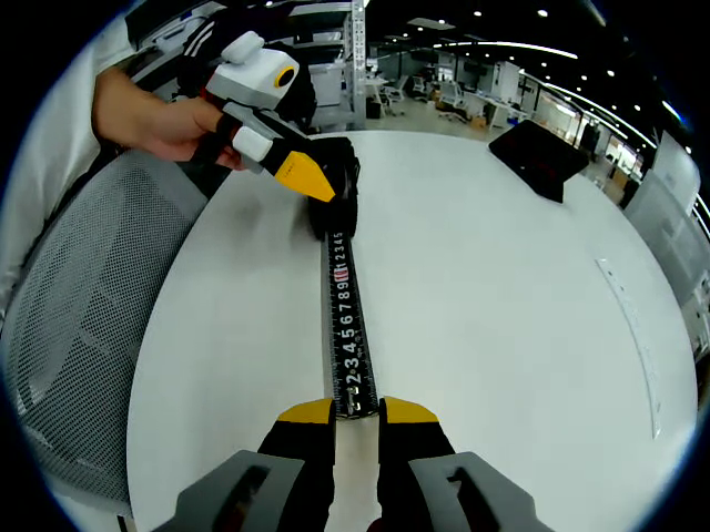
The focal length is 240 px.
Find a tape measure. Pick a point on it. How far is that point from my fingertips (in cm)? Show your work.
Where the fingertips would meet: at (364, 389), depth ~ 12.5 cm
Tape measure: at (351, 365), depth ~ 11.9 cm
Forward = object depth - fingertip depth = 11.9 - 12.5 = -0.6 cm
Right of the fingertips ~ -0.8 cm
Down from the fingertips ~ -1.8 cm
Straight-line distance = sqrt(forward**2 + right**2 + down**2) = sqrt((-0.6)**2 + (-0.8)**2 + (-1.8)**2) = 2.1 cm
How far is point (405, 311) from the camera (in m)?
0.18
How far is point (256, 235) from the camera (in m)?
0.23
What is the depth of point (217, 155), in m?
0.18
